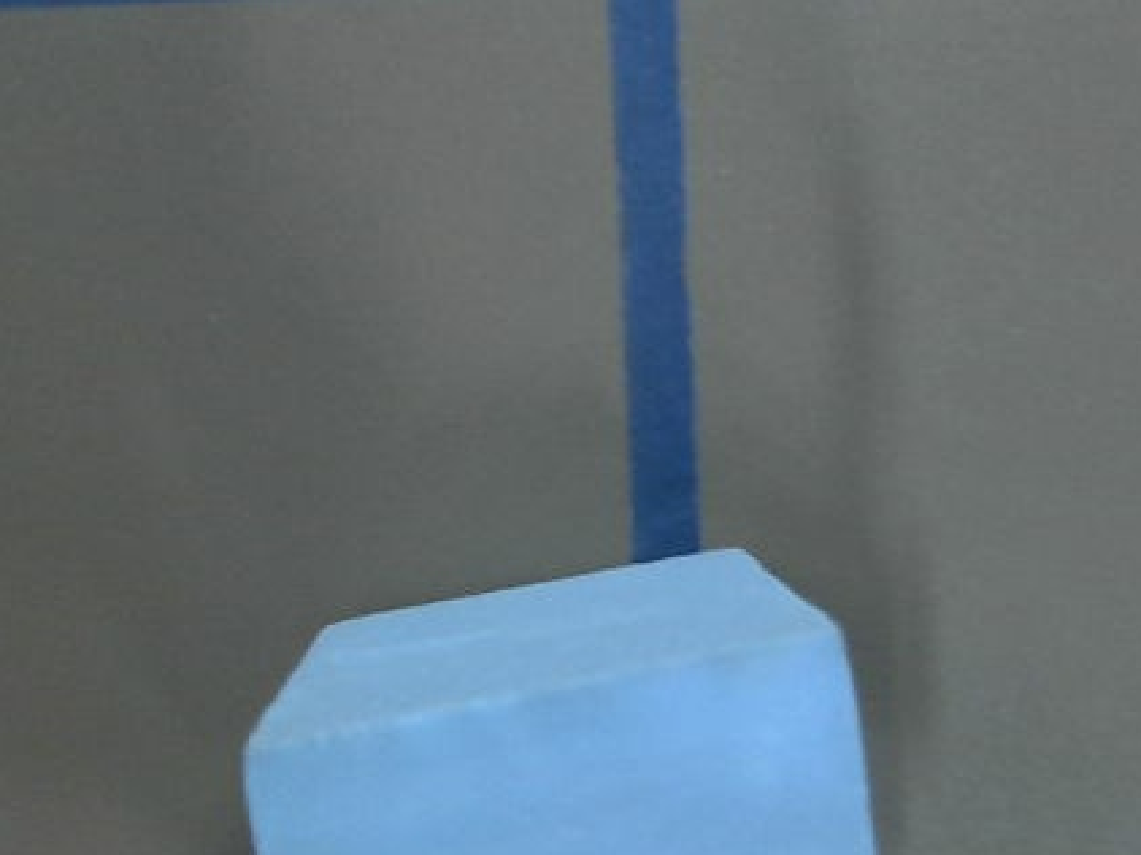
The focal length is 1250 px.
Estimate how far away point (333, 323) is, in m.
0.178
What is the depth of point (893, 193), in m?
0.183
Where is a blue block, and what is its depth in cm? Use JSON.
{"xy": [574, 783], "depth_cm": 12.2}
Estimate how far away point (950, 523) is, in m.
0.184
